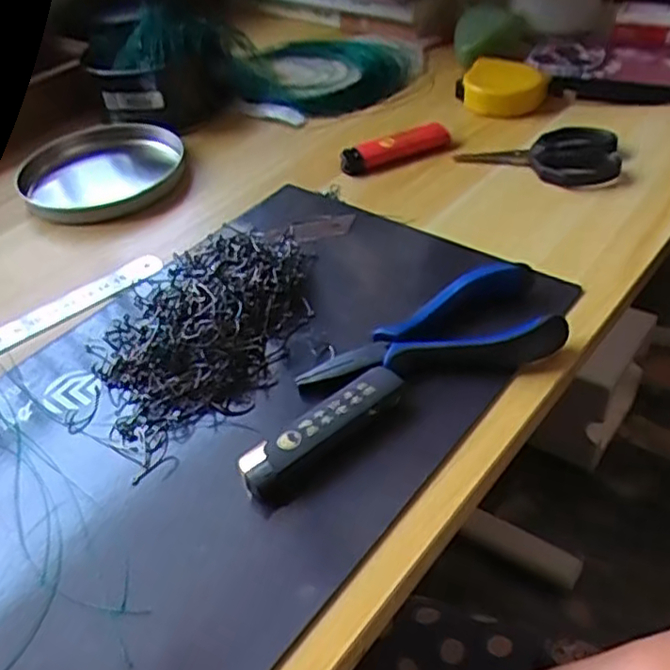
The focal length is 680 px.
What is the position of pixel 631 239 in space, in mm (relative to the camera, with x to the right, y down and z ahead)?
(163, -52, 372)

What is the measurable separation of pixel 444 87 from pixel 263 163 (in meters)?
0.161

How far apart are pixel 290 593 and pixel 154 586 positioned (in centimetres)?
4.9

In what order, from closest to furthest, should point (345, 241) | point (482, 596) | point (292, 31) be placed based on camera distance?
point (345, 241), point (292, 31), point (482, 596)

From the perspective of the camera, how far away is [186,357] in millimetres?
308

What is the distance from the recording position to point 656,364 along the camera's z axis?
133.5 centimetres

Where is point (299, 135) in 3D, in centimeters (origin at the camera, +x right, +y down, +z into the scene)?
(-2.6, -14.6, 49.6)

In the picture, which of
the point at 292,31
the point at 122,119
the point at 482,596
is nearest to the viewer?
the point at 122,119

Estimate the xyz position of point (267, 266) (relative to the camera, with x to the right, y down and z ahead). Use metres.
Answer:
(-0.035, -0.035, 0.348)

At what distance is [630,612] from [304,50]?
3.156 ft

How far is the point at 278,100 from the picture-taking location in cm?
52.4

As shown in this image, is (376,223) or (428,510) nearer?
(428,510)

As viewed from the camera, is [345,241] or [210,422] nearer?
[210,422]

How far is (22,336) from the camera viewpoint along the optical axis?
1.162ft

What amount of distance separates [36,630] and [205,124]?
14.84 inches

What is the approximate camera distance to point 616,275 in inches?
14.28

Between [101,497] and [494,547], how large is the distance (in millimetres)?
928

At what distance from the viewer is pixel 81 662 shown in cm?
22.3

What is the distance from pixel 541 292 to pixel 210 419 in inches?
6.99

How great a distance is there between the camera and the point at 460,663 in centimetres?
49.4

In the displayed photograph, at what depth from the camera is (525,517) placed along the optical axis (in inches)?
44.44

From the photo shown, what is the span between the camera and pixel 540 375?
30.2cm

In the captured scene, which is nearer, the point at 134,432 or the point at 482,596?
the point at 134,432
